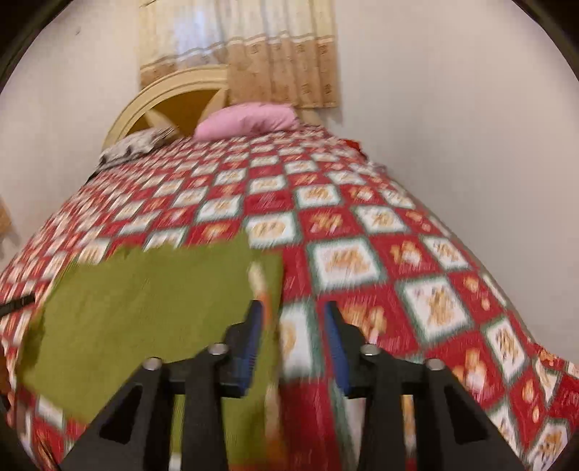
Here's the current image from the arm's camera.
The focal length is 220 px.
Query: How far is the spot at x=406, y=157 away from the spot at x=148, y=237 in centimetres?
Result: 178.1 centimeters
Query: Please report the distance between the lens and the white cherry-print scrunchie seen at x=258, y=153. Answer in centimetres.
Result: not in the image
Query: Give the pixel coordinates of the garment.
Result: x=144, y=308
